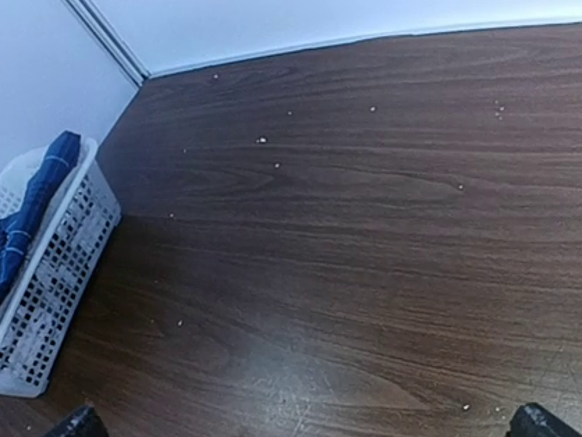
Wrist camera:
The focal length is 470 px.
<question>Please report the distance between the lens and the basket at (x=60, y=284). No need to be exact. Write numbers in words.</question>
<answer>Fifty centimetres.</answer>
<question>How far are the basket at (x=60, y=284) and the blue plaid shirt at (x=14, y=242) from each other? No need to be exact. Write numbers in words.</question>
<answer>Eight centimetres.</answer>
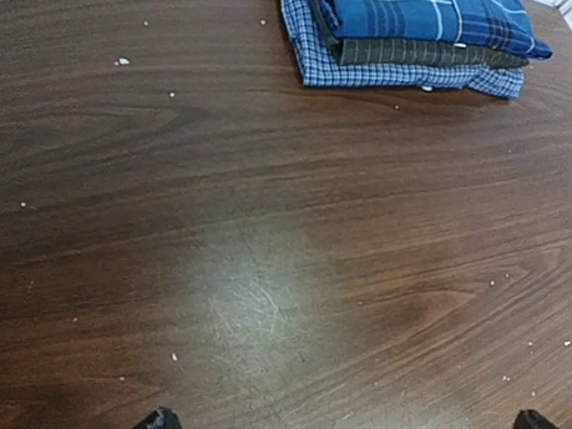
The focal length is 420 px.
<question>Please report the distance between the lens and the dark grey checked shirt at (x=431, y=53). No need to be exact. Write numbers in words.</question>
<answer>Thirty-six centimetres.</answer>
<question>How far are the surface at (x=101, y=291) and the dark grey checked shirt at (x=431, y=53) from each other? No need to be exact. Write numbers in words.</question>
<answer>Thirty-four centimetres.</answer>
